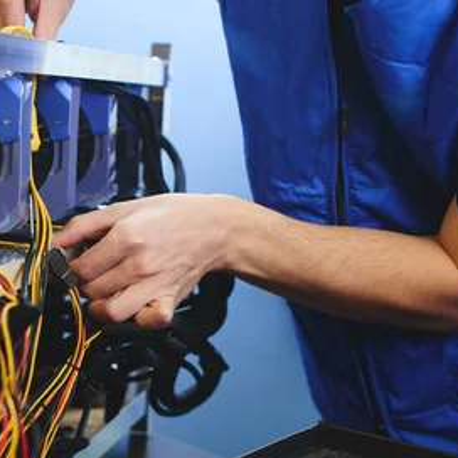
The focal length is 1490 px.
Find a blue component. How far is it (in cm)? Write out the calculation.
Position in the image: (14, 149)
Endpoints: (2, 73), (5, 231)
Span in the image = √((5 − 2)² + (231 − 73)²) = 158 px
True span ≈ 12.9 cm
Distance from the camera = focal length × true span ÷ span in the image = 1490 × 12.9 ÷ 158 = 121.7 cm
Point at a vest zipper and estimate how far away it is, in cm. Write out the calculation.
Position in the image: (344, 224)
Endpoints: (334, 26), (381, 433)
Span in the image = √((381 − 334)² + (433 − 26)²) = 410 px
True span ≈ 39.4 cm
Distance from the camera = focal length × true span ÷ span in the image = 1490 × 39.4 ÷ 410 = 143.2 cm
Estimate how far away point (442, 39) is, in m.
1.32
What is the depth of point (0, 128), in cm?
119.8
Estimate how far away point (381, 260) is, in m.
1.41
